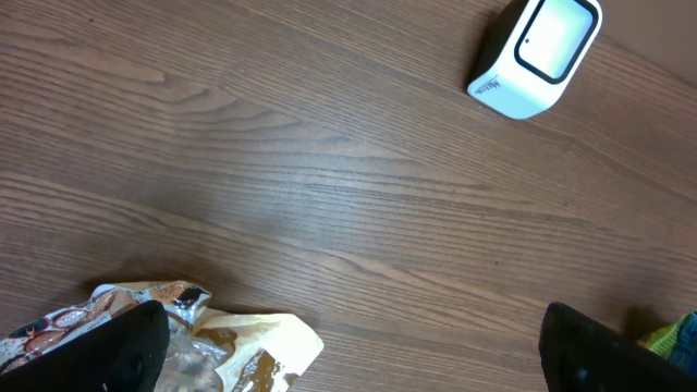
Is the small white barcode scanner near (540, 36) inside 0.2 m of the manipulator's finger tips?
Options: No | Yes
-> No
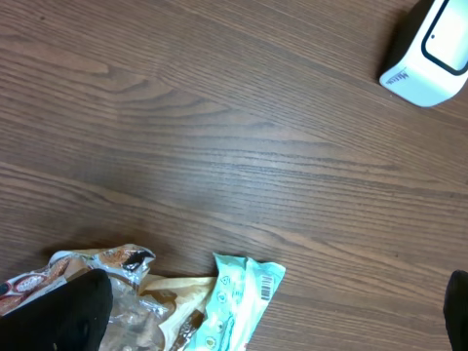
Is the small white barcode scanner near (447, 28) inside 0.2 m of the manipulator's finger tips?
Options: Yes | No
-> No
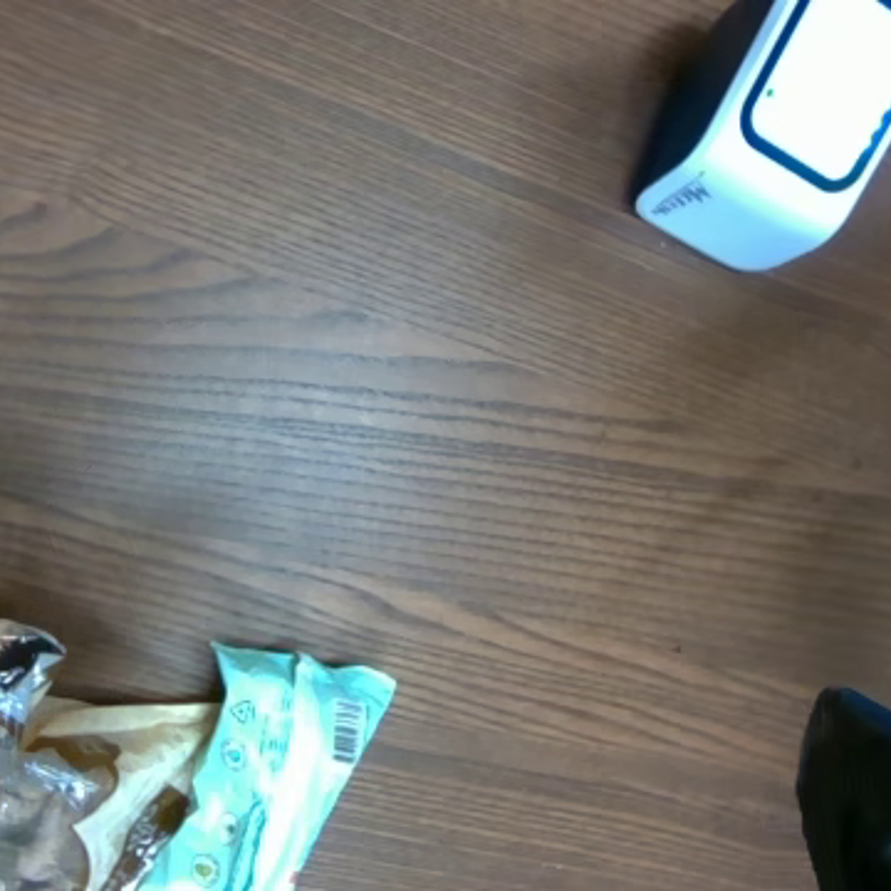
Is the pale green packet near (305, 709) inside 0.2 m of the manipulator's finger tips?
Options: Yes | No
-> No
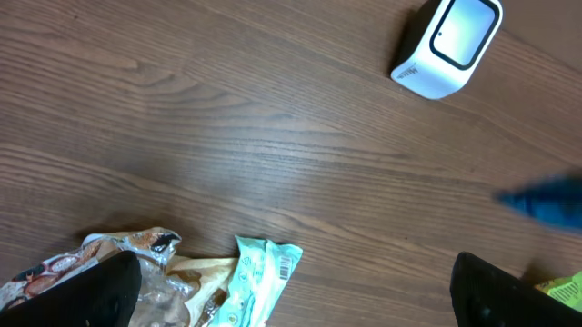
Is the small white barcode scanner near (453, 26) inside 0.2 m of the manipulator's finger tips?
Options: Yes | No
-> No
